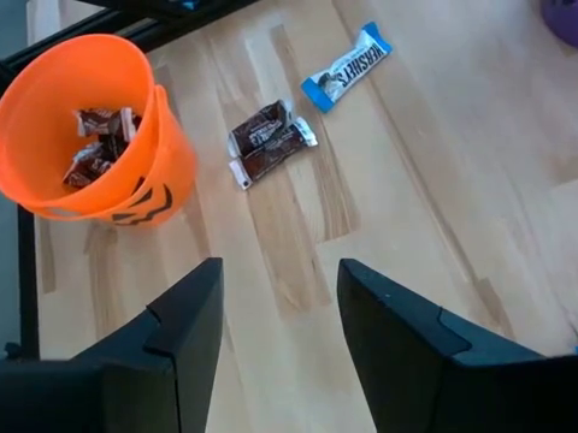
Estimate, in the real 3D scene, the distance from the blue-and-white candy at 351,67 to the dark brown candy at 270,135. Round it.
9 centimeters

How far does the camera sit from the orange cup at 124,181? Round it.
27 centimeters

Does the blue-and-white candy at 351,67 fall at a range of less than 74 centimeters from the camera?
yes

